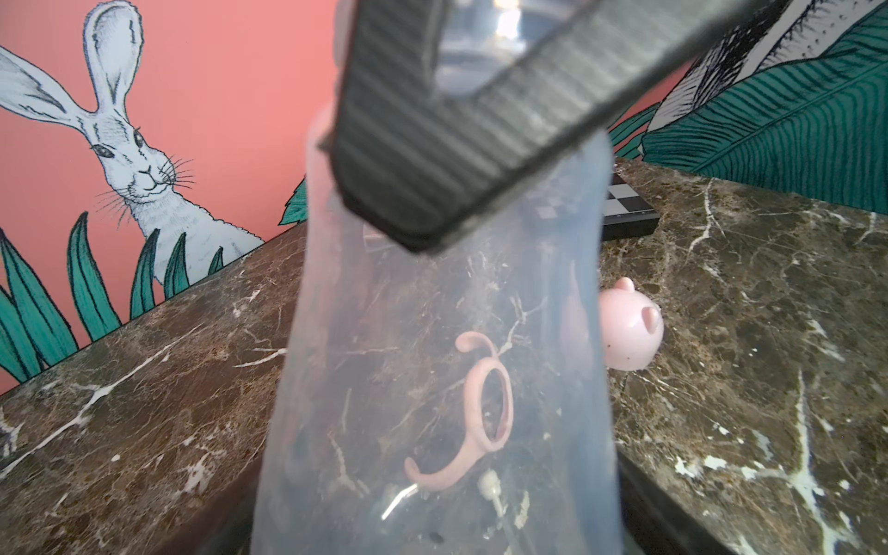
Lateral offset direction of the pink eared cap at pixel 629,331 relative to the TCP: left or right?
Right.
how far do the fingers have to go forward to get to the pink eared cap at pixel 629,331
Approx. 15.4 centimeters.
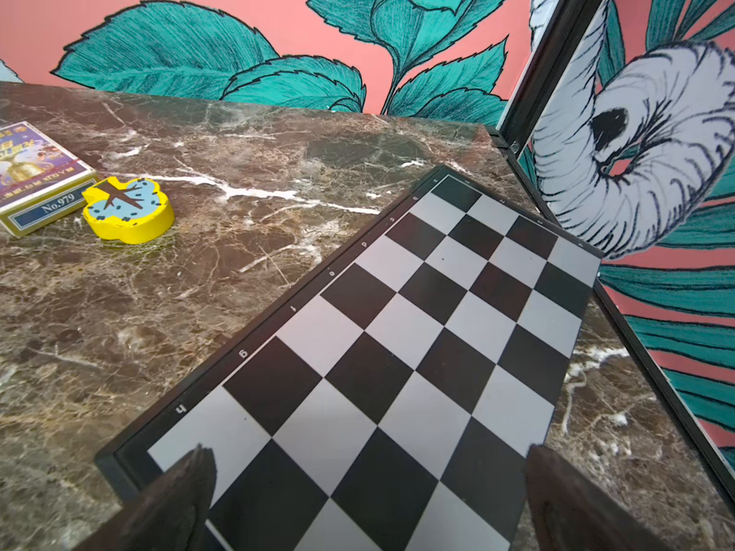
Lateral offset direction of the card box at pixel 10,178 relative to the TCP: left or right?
Left.
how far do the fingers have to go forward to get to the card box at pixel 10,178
Approx. 14.6 centimeters.
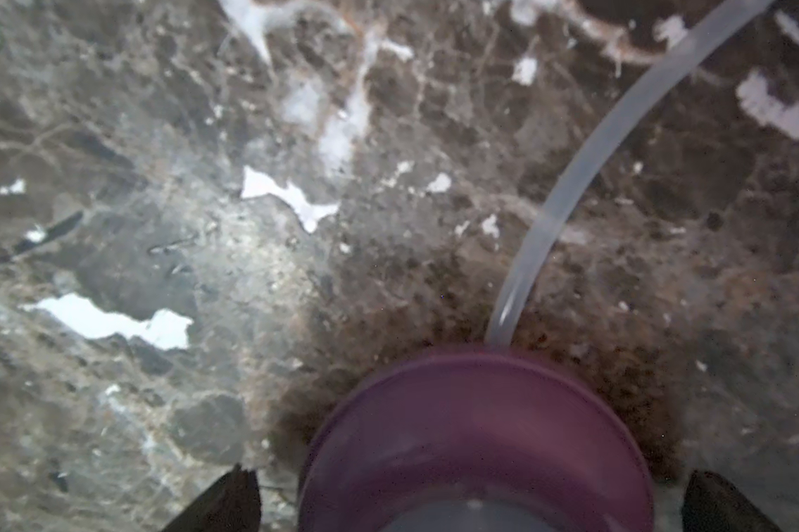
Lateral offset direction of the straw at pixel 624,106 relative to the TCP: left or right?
Right.
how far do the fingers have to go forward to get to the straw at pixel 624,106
Approx. 2.4 centimeters.
